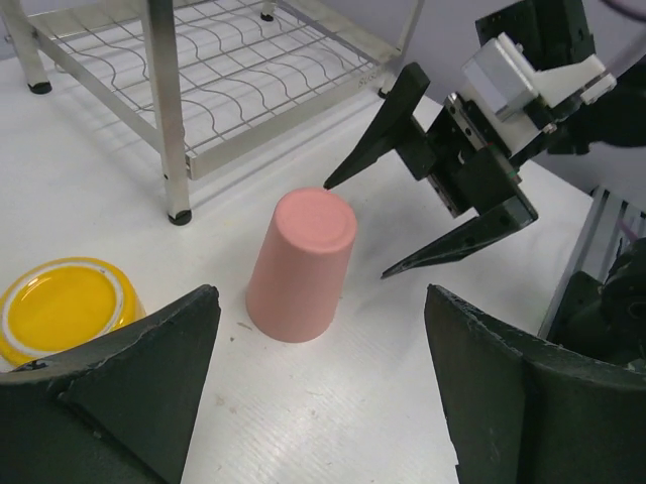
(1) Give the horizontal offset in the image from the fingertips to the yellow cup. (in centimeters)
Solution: 16.6 left
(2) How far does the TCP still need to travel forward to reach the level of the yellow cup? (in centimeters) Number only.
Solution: 5.4
